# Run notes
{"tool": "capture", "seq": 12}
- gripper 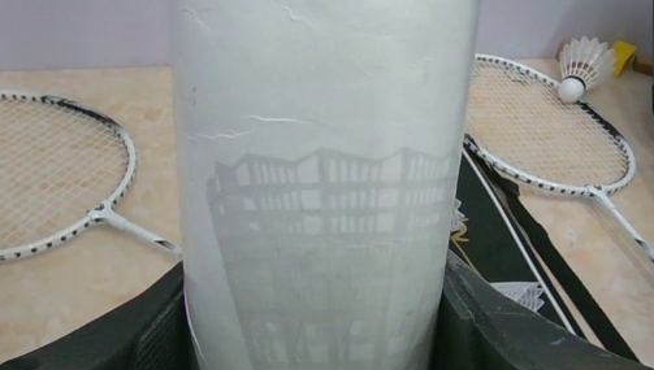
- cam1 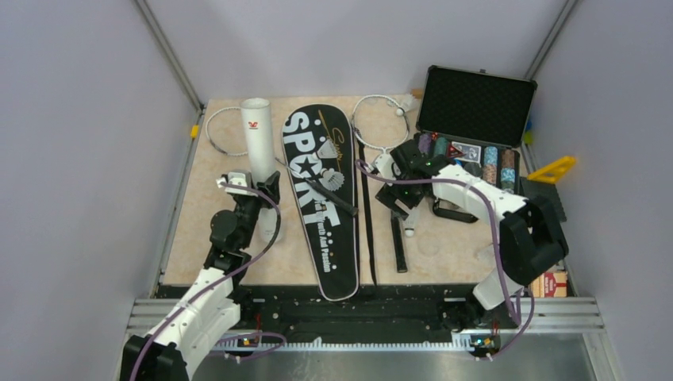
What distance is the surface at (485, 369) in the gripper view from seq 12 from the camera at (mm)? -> It's about 83 mm away.
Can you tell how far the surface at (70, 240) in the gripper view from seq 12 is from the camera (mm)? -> About 419 mm.
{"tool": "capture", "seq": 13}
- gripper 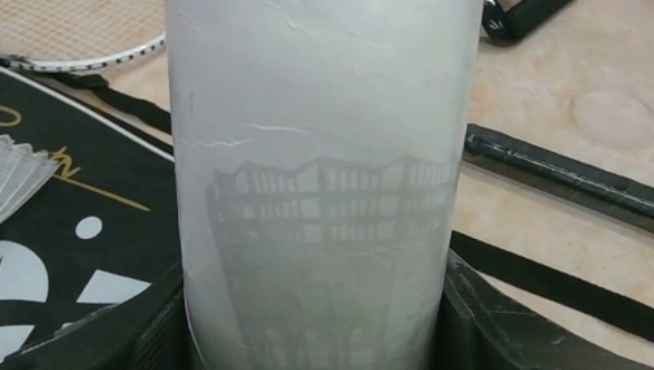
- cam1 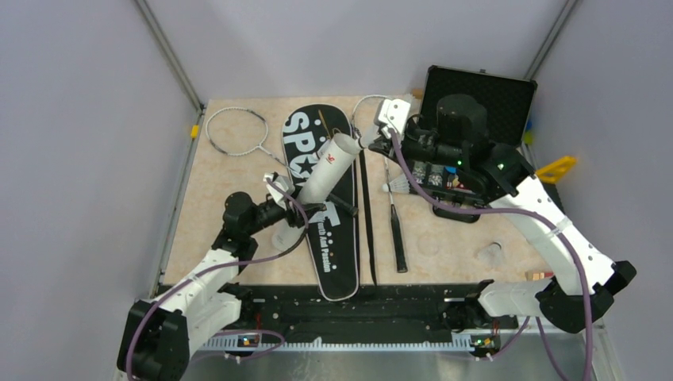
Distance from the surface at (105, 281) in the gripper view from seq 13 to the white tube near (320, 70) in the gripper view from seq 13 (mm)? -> Somewhere around 290 mm.
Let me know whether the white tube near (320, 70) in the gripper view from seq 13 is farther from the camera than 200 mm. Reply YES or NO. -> NO
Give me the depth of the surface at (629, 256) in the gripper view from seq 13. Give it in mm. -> Estimated at 350 mm.
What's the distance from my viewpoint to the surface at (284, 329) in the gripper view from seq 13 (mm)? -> The surface at (284, 329) in the gripper view from seq 13 sits about 93 mm away.
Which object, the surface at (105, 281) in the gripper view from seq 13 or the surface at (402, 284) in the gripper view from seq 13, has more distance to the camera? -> That would be the surface at (105, 281) in the gripper view from seq 13.
